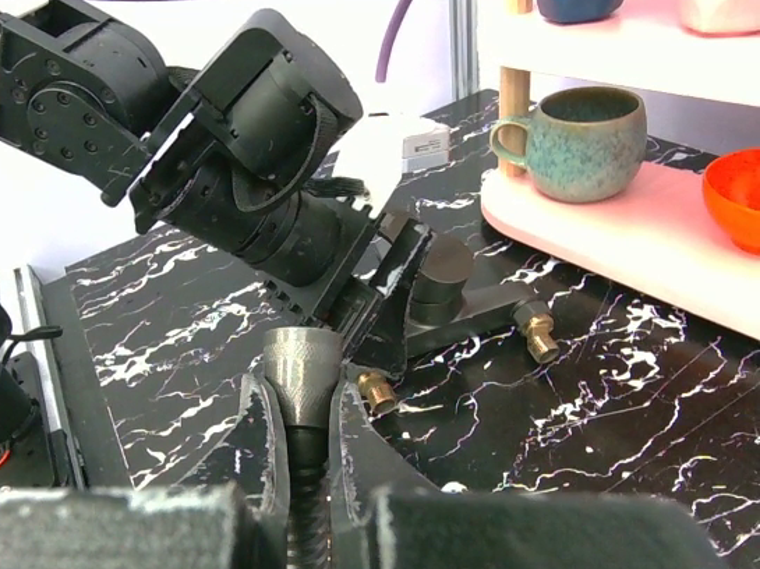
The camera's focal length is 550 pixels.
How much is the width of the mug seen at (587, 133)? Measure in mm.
144 millimeters.
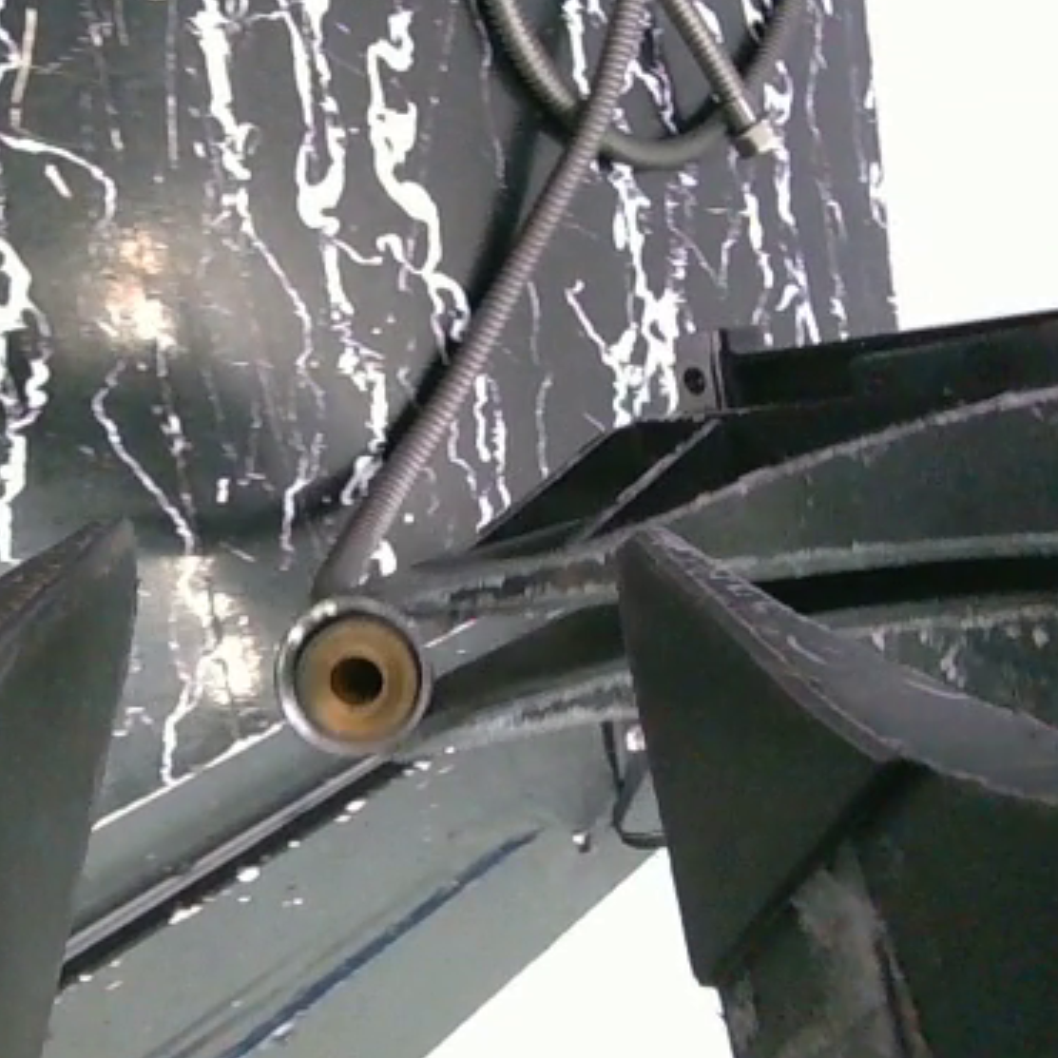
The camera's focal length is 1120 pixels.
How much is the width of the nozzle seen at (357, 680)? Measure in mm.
23 millimeters.
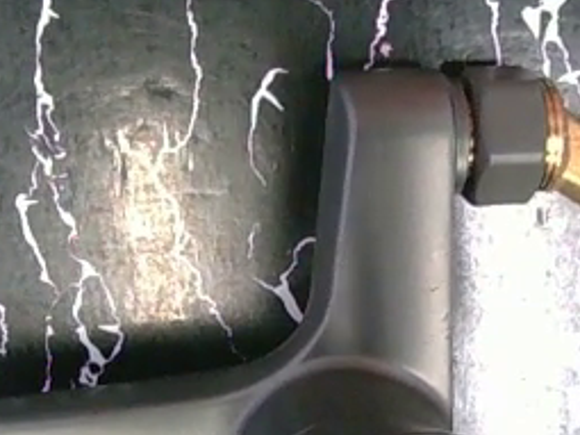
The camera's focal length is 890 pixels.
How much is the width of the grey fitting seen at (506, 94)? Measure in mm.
16 millimeters.
